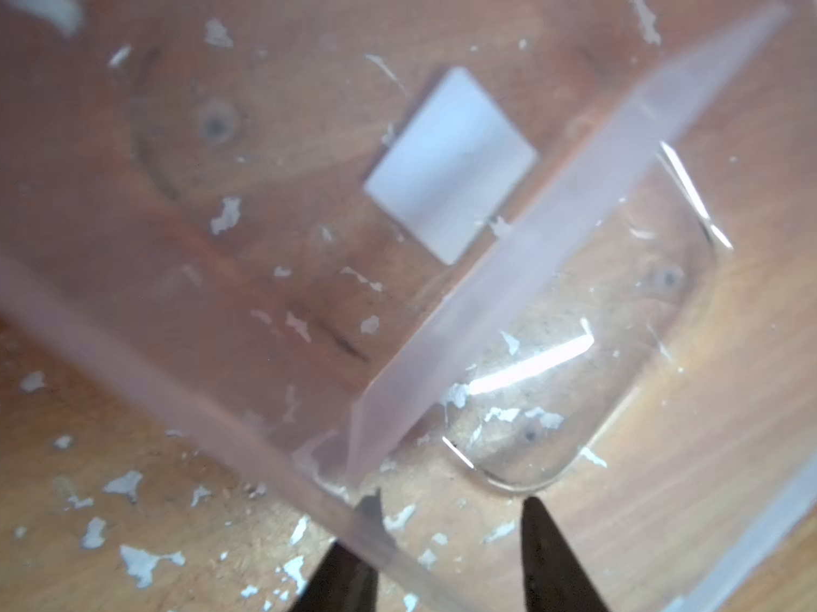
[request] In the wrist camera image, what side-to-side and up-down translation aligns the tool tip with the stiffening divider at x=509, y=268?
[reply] right 2.2 cm, up 4.4 cm
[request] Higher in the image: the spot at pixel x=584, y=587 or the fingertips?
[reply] the fingertips
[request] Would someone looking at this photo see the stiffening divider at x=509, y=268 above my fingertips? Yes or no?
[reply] yes
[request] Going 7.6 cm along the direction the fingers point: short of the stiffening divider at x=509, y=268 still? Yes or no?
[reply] no
